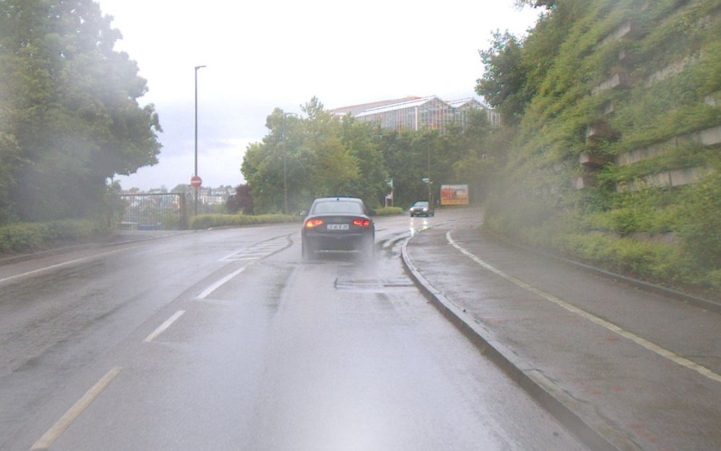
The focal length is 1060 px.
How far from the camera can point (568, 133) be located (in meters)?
26.6

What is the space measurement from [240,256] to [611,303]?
1419 centimetres

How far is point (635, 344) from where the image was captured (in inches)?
378

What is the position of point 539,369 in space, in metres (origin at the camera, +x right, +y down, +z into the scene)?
(1.40, 1.07, 8.49)

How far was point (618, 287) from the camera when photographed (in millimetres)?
14791

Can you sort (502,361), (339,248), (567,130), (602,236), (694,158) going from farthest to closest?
(567,130) → (339,248) → (602,236) → (694,158) → (502,361)

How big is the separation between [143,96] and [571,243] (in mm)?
22406

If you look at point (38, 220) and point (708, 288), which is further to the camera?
point (38, 220)

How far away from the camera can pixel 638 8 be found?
25728mm

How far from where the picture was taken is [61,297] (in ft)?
48.5

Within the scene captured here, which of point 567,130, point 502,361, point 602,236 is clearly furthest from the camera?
point 567,130

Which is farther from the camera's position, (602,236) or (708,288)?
(602,236)

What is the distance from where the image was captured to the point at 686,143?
62.1 ft

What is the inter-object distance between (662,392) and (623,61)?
1896cm

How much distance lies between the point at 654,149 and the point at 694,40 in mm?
2167

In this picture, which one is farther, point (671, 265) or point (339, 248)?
point (339, 248)

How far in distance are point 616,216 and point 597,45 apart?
9.72 m

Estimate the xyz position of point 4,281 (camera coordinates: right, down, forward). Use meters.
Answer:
(-6.01, 0.90, 17.63)

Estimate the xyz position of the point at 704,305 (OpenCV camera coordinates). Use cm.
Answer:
(387, 85, 1228)

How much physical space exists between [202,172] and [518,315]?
149 ft

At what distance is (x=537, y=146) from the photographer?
3267 cm

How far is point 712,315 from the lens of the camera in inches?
452

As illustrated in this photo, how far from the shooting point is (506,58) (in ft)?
196
